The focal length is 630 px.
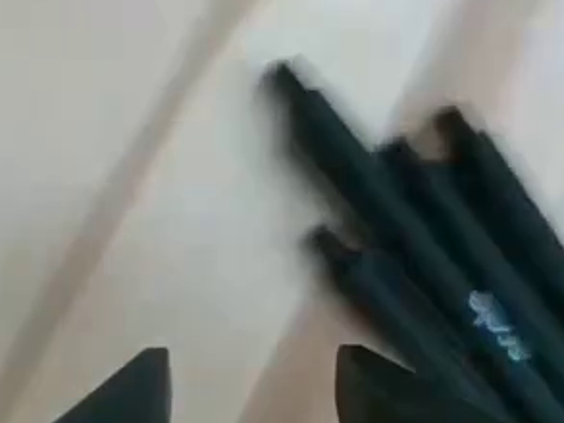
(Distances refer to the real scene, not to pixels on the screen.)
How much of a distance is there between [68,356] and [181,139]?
4.7cm

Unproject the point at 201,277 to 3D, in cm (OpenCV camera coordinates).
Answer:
(-1.6, 1.3, 12.0)

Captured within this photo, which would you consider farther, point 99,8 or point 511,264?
point 511,264

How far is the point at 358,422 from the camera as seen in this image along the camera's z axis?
94 millimetres

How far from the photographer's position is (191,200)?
0.394 ft

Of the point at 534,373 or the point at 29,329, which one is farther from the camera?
the point at 534,373

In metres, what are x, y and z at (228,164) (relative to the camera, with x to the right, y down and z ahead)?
(-0.011, -0.009, 0.123)

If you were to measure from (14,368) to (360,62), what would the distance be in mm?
92

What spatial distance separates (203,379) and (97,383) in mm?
20

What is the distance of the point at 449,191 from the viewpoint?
0.13m

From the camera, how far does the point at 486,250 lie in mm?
134

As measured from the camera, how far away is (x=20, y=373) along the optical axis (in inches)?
4.18

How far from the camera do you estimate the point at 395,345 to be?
0.423ft

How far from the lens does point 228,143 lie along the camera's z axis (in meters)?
0.12

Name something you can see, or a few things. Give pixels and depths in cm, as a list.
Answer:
- black pens [474,322]: 13.1 cm

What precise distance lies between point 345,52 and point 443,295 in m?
0.05

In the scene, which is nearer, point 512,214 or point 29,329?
point 29,329

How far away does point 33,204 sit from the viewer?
11.0cm
